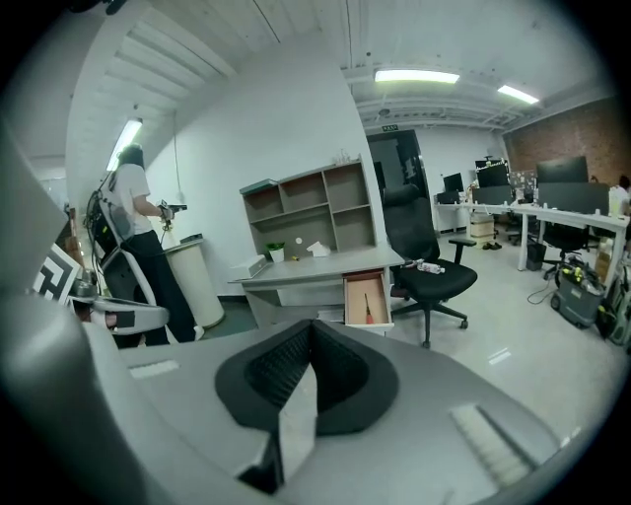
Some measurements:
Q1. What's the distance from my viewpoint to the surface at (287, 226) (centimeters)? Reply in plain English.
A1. The camera is 116.7 cm from the surface at (287, 226).

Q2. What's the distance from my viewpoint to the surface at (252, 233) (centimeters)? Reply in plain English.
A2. The camera is 111.8 cm from the surface at (252, 233).

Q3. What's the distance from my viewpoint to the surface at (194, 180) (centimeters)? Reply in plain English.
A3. The camera is 126.1 cm from the surface at (194, 180).

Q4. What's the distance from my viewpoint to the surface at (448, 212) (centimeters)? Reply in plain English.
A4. The camera is 294.4 cm from the surface at (448, 212).

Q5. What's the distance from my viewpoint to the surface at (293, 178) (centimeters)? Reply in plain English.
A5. The camera is 94.9 cm from the surface at (293, 178).

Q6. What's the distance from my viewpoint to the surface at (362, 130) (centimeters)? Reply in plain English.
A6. The camera is 87.1 cm from the surface at (362, 130).

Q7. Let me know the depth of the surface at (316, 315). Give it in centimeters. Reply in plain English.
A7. Its depth is about 107.1 cm.

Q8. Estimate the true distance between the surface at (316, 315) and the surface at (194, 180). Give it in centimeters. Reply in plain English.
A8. 178.9 cm

